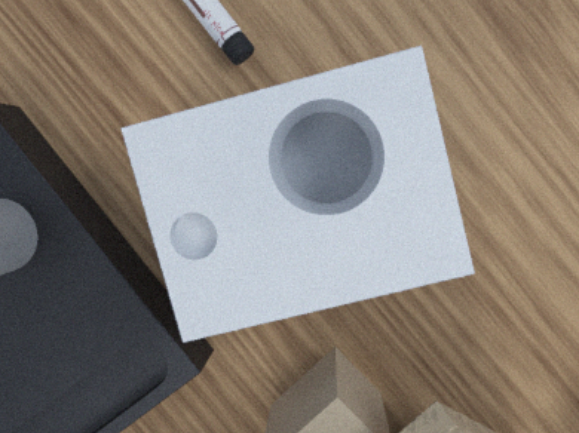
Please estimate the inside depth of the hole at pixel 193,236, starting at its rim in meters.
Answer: 0.006 metres
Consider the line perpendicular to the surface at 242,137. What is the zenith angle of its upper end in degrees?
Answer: 0 degrees
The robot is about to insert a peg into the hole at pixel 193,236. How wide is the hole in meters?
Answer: 0.017 metres
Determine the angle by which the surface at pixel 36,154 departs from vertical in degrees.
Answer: 1 degree
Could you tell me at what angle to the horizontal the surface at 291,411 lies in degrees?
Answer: 90 degrees
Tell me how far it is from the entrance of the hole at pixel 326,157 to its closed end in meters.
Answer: 0.047 metres
